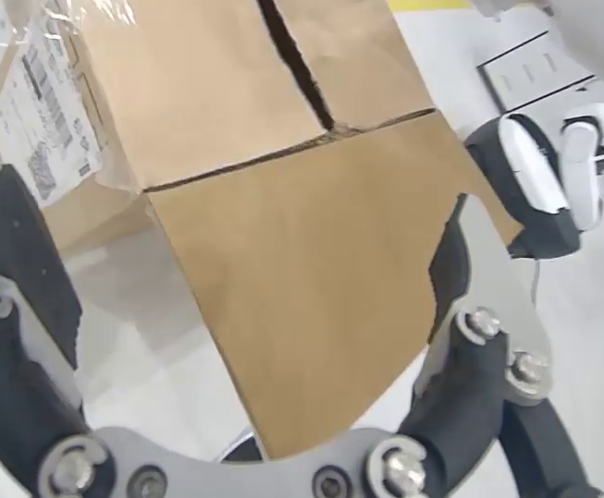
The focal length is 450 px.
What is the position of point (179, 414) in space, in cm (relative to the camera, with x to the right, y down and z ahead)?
(-8.9, 12.1, 33.4)

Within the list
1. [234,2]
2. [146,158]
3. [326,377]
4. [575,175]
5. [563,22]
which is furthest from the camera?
[575,175]

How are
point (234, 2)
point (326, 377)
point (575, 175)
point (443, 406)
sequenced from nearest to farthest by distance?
point (443, 406), point (326, 377), point (234, 2), point (575, 175)

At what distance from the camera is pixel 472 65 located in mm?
2913

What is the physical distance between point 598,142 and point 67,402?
8.027ft

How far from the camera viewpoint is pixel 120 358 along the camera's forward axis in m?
0.309

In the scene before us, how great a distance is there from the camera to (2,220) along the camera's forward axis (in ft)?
0.289

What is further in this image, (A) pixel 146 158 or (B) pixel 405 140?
(B) pixel 405 140

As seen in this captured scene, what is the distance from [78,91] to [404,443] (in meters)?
0.178

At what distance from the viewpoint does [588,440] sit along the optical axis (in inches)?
103.66

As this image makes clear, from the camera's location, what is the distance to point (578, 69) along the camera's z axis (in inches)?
105.52

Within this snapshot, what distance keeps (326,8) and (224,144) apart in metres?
0.204

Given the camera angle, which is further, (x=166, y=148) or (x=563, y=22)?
(x=563, y=22)

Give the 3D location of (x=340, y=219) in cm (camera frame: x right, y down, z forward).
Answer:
(2.0, -1.6, 23.5)

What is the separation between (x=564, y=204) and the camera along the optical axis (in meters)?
2.130

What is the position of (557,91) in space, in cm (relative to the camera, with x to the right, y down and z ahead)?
(157.4, -97.4, 278.2)

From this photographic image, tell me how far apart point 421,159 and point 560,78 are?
9.909ft

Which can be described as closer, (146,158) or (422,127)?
(146,158)

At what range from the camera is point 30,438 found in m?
0.065

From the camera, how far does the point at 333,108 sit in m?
0.312

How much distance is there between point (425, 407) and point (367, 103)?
28.9 centimetres

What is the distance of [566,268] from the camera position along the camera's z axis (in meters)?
3.070

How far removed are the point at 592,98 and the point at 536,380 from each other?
322.9 centimetres
